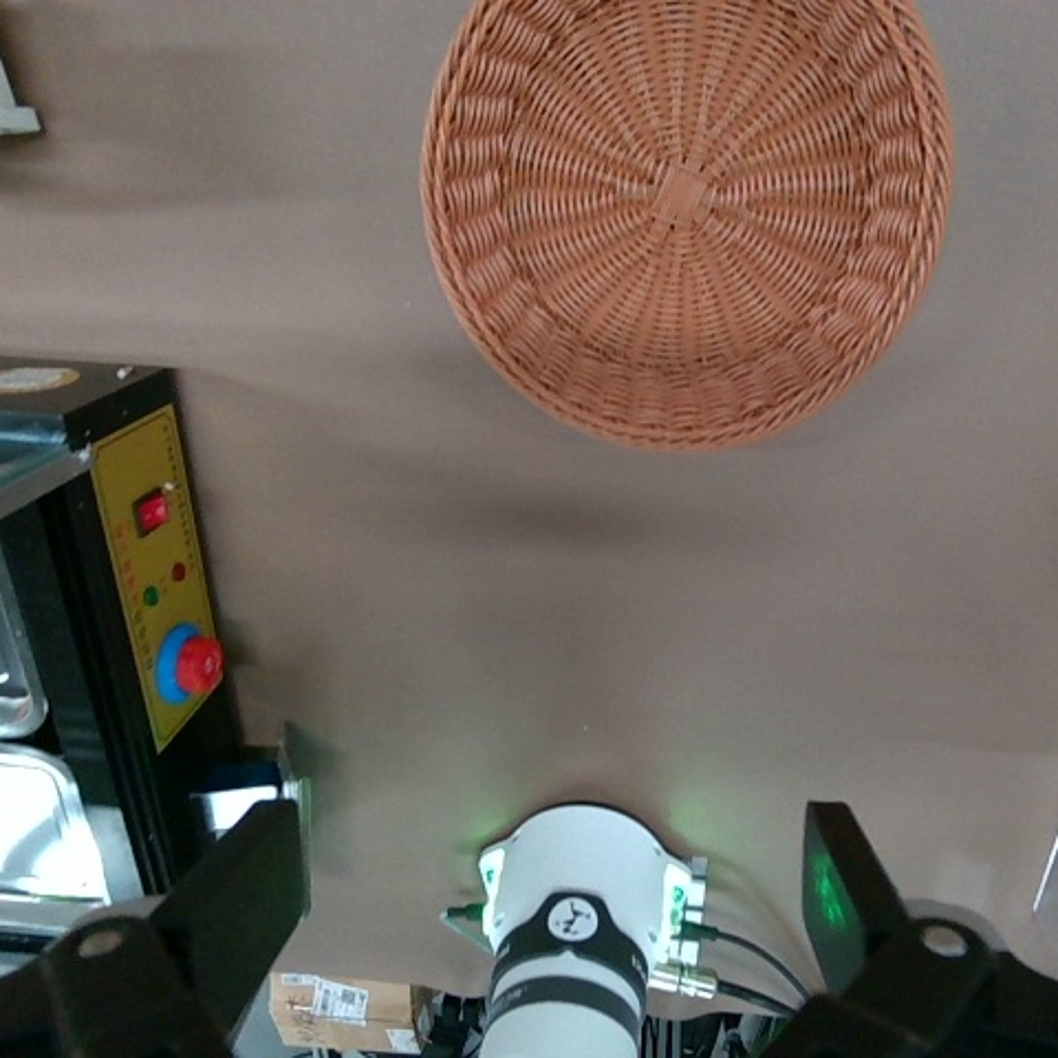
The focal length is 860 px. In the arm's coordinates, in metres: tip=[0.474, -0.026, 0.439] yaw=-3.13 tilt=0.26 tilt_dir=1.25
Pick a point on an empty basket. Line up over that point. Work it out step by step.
Empty basket: pixel (684, 208)
Where the gripper would land: (656, 357)
Error right in the picture ≈ 0.016 m
Error up in the picture ≈ 0.091 m
Picture right, in the arm's axes = (cos(yaw), sin(yaw)) = (cos(-3.13), sin(-3.13)) = (-1.000, -0.012)
Picture up, in the arm's axes = (-sin(yaw), cos(yaw)) = (0.012, -1.000)
Move = error right * picture right + error up * picture up = 0.016 * (-1.000, -0.012) + 0.091 * (0.012, -1.000) = (-0.015, -0.091) m
Target = tip + move = (0.474, -0.026) + (-0.015, -0.091) = (0.459, -0.117) m
Length of the move = sqrt((-0.015)^2 + (-0.091)^2) = 0.092 m
Lined up already (within 0.02 m)? 0.092 >= 0.02, so no
